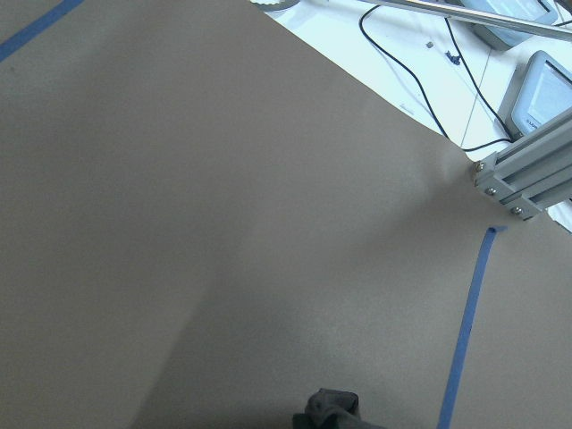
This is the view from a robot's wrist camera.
> Range to point (216, 391) (mm)?
251 mm
> How much greater is the camera distance to point (222, 80) than to point (209, 296) (mm)?
69 mm
> what's the gap in depth from point (189, 239) to point (464, 229)
Answer in mm.
97 mm
> Would you say point (448, 60) or point (349, 365) is farther from the camera?
Point (448, 60)
> Can you measure point (222, 80) to point (216, 391) (mm)?
234 mm
> distance from point (189, 239) to point (349, 365) (mm)?
141 mm
> How far apart are point (209, 296) and point (464, 229) in real space, point to point (mm)?
240 mm
